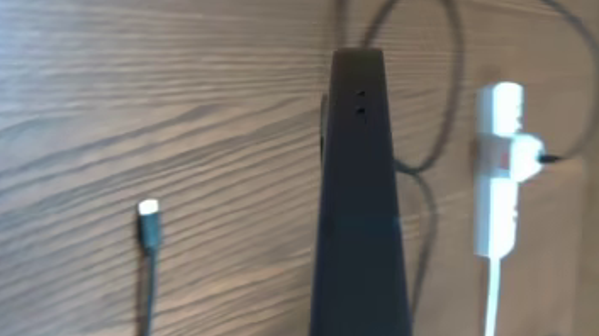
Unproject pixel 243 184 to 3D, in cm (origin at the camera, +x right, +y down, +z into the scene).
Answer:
(-3.8, 1.2, 39.3)

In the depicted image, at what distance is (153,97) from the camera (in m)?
0.340

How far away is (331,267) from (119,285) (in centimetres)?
28.3

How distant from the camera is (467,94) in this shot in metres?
0.595

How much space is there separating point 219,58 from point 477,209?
0.394 m

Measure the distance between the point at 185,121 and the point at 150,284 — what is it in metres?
0.103

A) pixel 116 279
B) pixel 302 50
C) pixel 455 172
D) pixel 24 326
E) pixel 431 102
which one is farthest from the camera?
pixel 455 172

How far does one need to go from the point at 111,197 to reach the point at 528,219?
2.015 ft

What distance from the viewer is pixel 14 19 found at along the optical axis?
0.286 metres

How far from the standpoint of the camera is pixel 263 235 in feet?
1.352

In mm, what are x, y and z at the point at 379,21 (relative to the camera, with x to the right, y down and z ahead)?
(70, -126, 475)

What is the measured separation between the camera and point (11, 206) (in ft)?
0.963

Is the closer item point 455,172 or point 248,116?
point 248,116

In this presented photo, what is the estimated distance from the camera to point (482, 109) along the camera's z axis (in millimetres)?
609

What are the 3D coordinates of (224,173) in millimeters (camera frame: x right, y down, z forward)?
(-49, 4, 382)

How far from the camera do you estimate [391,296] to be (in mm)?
78

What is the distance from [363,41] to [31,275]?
299 mm

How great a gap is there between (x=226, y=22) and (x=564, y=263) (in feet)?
2.511

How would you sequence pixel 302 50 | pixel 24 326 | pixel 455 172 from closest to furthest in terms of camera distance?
pixel 24 326 < pixel 302 50 < pixel 455 172

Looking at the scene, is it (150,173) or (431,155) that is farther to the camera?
(431,155)

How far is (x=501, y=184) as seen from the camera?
621mm

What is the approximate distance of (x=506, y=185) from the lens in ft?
2.066
